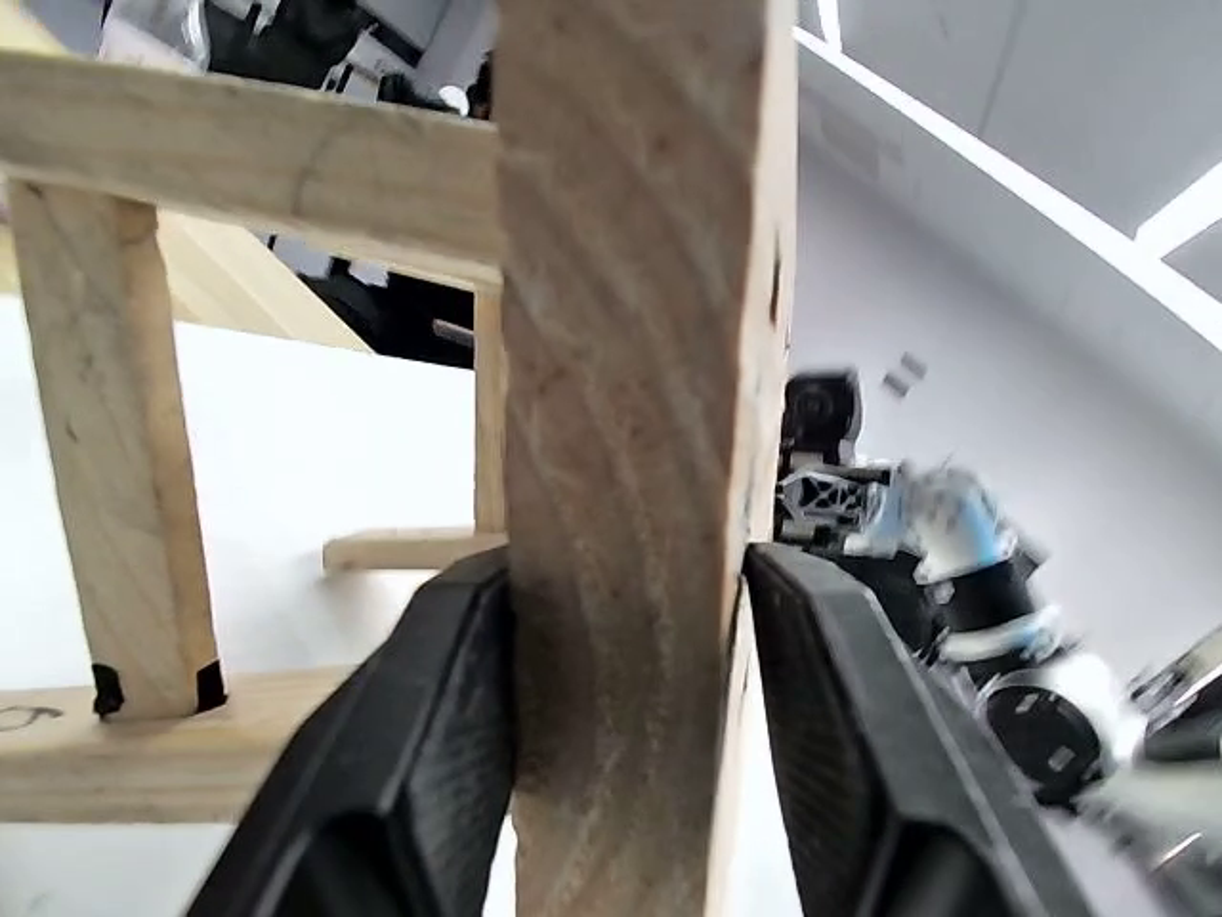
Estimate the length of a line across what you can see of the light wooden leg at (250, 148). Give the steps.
Actual span ≈ 2.1 cm
Endpoints: (238, 223), (262, 84)
Span in pixels = √((262 − 238)² + (223 − 84)²) = 141 px
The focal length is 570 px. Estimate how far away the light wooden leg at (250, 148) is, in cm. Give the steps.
Depth = focal length × actual span / span in pixels = 570 × 2.1 / 141 = 8.5 cm
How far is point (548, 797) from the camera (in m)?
0.083
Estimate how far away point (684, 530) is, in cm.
7.3
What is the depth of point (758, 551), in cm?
8.4
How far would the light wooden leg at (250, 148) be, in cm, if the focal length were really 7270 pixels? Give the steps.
Depth = focal length × actual span / span in pixels = 7270 × 2.1 / 141 = 108.3 cm
